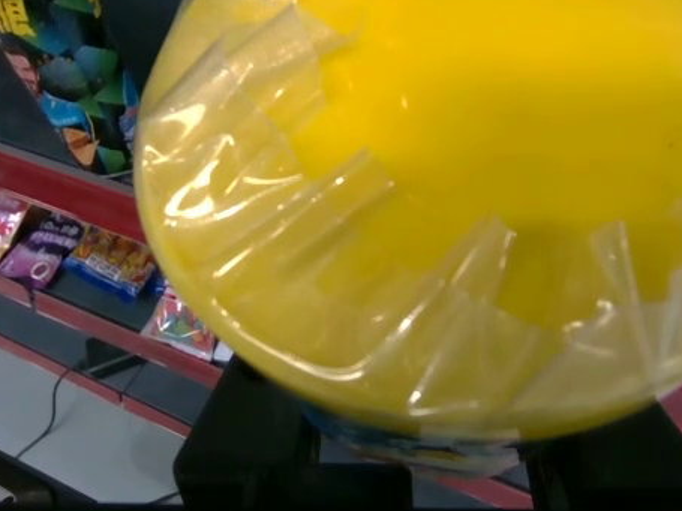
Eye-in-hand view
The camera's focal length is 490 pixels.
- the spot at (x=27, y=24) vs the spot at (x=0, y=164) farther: The spot at (x=0, y=164)
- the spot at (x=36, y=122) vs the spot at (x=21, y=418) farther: The spot at (x=21, y=418)
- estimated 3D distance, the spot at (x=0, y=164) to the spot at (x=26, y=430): 1.0 m
